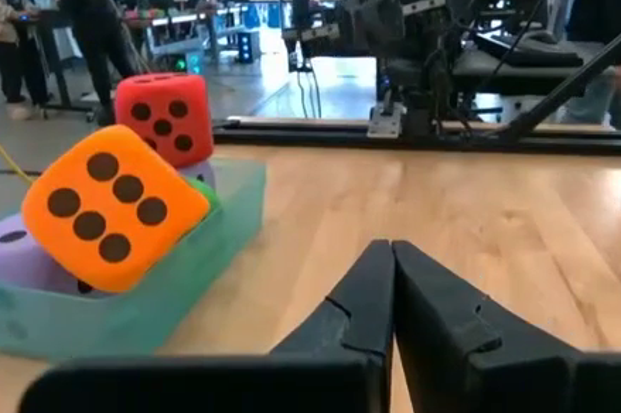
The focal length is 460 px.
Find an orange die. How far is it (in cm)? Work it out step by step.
Location: (112, 205)
Edges: (57, 261), (161, 158)
Size in pixels = sqrt((161 - 57)^2 + (261 - 158)^2) = 146 px
Actual size: about 8.4 cm
Depth = focal length * actual size / size in pixels = 460 * 8.4 / 146 = 26.5 cm
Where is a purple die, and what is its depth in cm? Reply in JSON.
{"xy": [2, 256], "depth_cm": 30.4}
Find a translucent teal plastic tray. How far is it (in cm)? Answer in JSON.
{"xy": [34, 324], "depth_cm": 30.3}
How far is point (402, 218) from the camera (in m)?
0.52
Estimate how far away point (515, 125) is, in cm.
72.2
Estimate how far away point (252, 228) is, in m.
0.48
